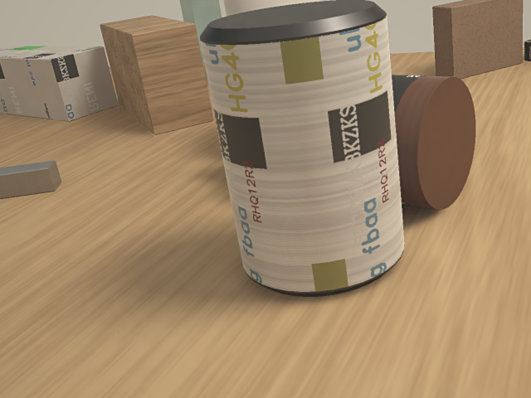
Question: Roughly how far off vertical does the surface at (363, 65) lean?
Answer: ~0°

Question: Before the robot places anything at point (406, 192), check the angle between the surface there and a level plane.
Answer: ~60°

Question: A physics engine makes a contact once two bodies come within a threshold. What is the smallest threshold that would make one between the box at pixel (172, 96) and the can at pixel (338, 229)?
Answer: ~0.242 metres

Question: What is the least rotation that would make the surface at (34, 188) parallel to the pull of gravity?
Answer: ~1°

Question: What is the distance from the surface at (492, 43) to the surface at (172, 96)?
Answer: ~0.289 metres

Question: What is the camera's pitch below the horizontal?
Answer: ~22°

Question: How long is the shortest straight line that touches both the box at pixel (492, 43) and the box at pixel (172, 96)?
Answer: ~0.210 metres

